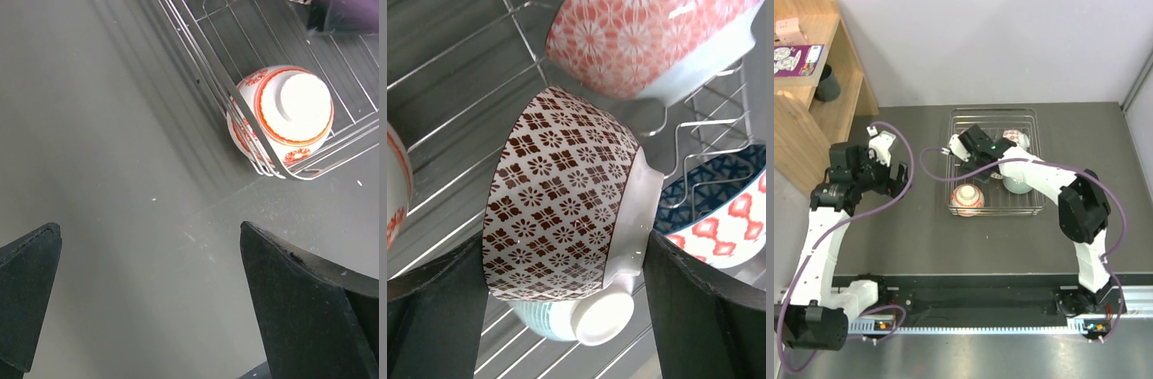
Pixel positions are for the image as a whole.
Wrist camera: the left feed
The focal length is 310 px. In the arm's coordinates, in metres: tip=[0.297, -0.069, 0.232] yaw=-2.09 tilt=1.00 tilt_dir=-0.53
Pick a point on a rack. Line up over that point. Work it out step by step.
Rack: at (206, 64)
Spot straight below the gripper: (149, 229)
Offset right in the picture ≈ 0.070 m
Offset up in the picture ≈ 0.200 m
Picture right, in the arm's axes = (cos(yaw), sin(yaw)) = (cos(-2.09), sin(-2.09)) = (-0.496, -0.868)
Picture up, in the arm's axes = (-sin(yaw), cos(yaw)) = (0.868, -0.496)
Move = offset right · picture right + offset up · picture up = 0.070 · (-0.496, -0.868) + 0.200 · (0.868, -0.496) = (0.139, -0.160) m
Goal = tip + move = (0.297, -0.069) + (0.139, -0.160) = (0.436, -0.229) m
Distance to move = √(0.139² + (-0.160)²) = 0.212 m
Lined up before moving (within 0.02 m)? 0.212 ≥ 0.02, so no
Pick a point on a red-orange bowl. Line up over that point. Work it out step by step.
Red-orange bowl: at (281, 110)
Spot straight below the gripper: (149, 229)
Offset right in the picture ≈ 0.126 m
Offset up in the picture ≈ 0.111 m
Picture right, in the arm's axes = (cos(yaw), sin(yaw)) = (cos(-2.09), sin(-2.09)) = (-0.496, -0.868)
Picture up, in the arm's axes = (-sin(yaw), cos(yaw)) = (0.868, -0.496)
Move = offset right · picture right + offset up · picture up = 0.126 · (-0.496, -0.868) + 0.111 · (0.868, -0.496) = (0.034, -0.164) m
Goal = tip + move = (0.297, -0.069) + (0.034, -0.164) = (0.331, -0.233) m
Distance to move = √(0.034² + (-0.164)²) = 0.167 m
Lined up before moving (within 0.02 m)? 0.167 ≥ 0.02, so no
